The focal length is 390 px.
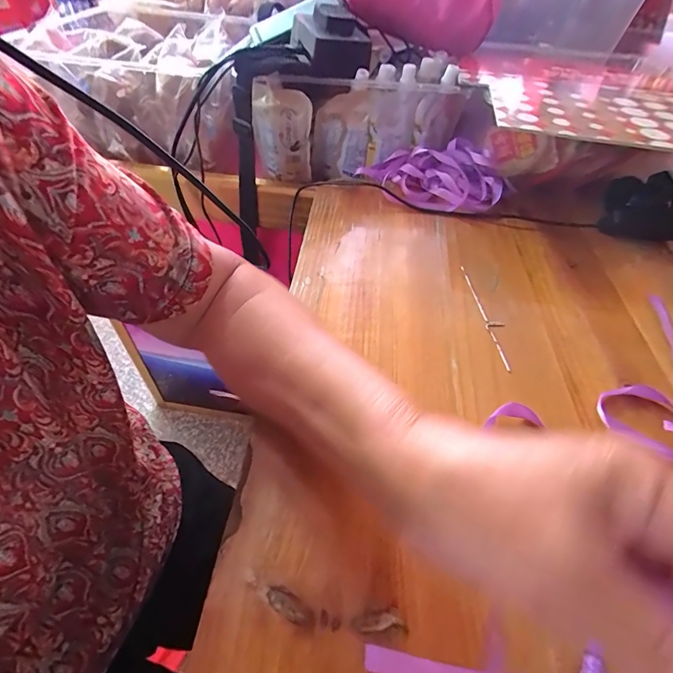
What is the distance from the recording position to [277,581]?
0.667 feet

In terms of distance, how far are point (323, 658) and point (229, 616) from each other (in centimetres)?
5.0

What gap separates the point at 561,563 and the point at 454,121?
54.4cm

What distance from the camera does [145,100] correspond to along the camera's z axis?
0.52 metres

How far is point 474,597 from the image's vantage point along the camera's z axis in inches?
7.78

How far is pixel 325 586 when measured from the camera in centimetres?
20.2

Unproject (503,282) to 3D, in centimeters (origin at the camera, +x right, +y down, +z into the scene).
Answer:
(16.4, -5.3, 38.1)

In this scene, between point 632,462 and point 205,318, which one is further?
point 205,318

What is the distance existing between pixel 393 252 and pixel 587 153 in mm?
281

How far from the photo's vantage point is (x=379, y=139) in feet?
1.65

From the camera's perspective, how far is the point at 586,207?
438mm

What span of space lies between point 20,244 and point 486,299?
0.35 meters

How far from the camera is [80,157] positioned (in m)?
0.18

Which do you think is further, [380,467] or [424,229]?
[424,229]

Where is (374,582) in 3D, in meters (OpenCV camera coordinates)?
(0.020, 0.127, 0.202)

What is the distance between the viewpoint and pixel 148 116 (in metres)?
0.53

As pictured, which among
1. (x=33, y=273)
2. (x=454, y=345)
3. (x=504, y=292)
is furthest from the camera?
(x=504, y=292)

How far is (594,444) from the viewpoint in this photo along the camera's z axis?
0.415ft

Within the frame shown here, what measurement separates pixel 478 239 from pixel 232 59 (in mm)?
345

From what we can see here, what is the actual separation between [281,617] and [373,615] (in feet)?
0.15

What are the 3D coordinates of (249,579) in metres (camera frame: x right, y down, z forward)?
(-0.046, 0.128, 0.204)

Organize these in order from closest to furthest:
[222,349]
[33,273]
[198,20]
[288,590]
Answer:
1. [33,273]
2. [288,590]
3. [222,349]
4. [198,20]

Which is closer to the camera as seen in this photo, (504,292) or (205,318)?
(205,318)
